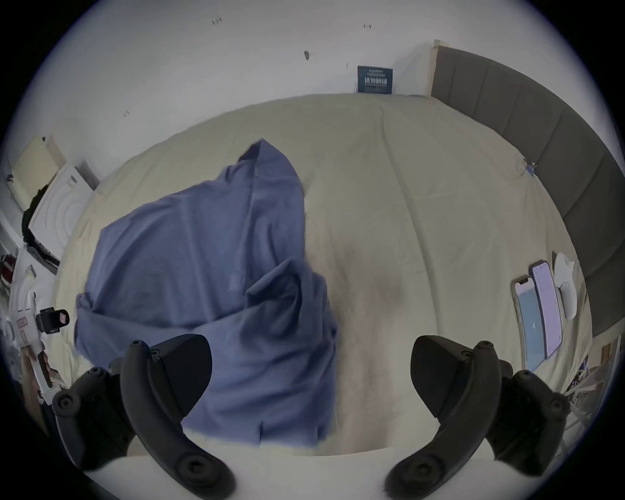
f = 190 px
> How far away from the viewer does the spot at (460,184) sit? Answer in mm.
237 mm
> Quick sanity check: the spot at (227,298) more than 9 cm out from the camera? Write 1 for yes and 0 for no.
1
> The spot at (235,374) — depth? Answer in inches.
5.3 in
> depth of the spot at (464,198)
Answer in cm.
22.3 cm
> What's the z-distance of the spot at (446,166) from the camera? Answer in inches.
10.2 in
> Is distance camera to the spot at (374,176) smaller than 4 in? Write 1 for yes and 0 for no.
0
